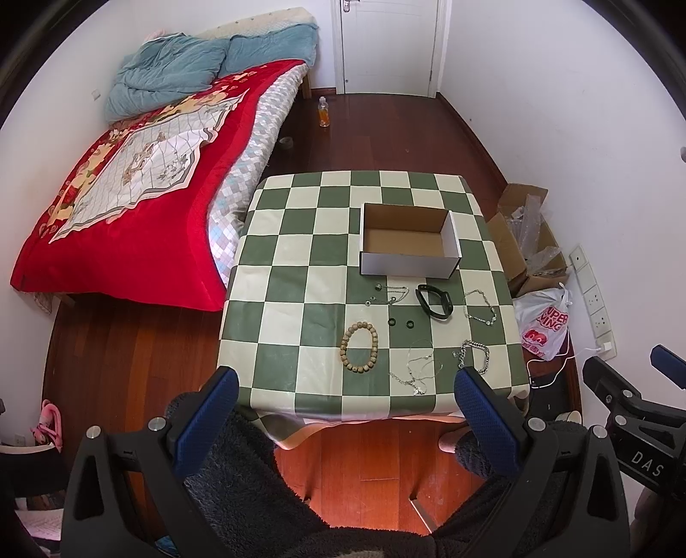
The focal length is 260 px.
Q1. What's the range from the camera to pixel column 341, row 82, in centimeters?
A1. 187.9 cm.

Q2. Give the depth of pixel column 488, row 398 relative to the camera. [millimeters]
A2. 81 mm.

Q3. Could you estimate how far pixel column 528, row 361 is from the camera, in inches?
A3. 32.5 in.

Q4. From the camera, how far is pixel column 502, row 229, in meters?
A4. 0.908 m.

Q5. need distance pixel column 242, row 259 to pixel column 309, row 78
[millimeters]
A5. 2299 mm.

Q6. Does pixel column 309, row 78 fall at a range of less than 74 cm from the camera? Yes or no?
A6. No.

